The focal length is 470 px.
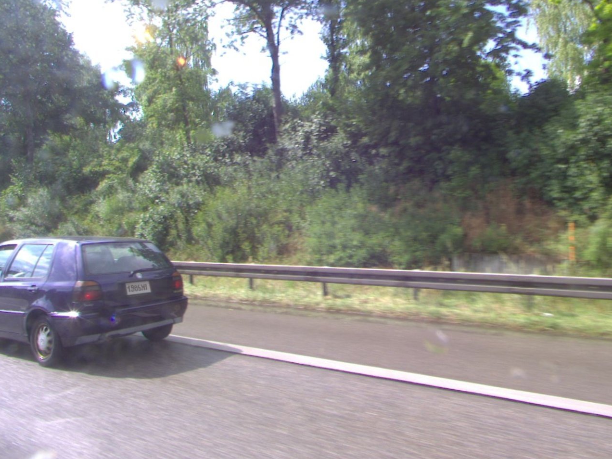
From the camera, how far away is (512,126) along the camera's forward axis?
14.3 meters

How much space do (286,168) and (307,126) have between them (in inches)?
71.6

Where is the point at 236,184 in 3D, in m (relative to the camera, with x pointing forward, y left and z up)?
(18.53, 2.67, 1.67)

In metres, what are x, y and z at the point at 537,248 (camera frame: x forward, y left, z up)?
(10.54, -5.32, -0.43)

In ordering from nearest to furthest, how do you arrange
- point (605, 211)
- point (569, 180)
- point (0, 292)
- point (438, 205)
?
point (0, 292) < point (605, 211) < point (569, 180) < point (438, 205)

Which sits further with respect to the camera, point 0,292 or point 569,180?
point 569,180

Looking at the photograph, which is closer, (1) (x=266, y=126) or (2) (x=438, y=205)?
(2) (x=438, y=205)

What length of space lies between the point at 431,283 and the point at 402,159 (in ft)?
24.7

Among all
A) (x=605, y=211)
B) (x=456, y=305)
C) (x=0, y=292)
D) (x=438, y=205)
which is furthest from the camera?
(x=438, y=205)

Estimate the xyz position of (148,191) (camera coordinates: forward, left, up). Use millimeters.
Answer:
(20426, 6616, 1546)

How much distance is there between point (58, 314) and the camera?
5172 millimetres

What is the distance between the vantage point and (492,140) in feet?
47.3

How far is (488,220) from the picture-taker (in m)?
12.2

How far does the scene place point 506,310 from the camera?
764 centimetres

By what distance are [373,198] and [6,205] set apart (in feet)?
71.8

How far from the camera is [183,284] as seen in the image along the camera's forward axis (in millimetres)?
6108

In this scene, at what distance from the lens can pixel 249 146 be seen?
1974cm

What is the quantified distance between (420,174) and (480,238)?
13.7 ft

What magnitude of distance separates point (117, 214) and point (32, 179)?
11.8 metres

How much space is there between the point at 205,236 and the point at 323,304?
7.86 metres

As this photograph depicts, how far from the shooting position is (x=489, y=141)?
49.7 feet

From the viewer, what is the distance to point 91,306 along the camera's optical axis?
5.15 metres

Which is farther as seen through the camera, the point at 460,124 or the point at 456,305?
the point at 460,124
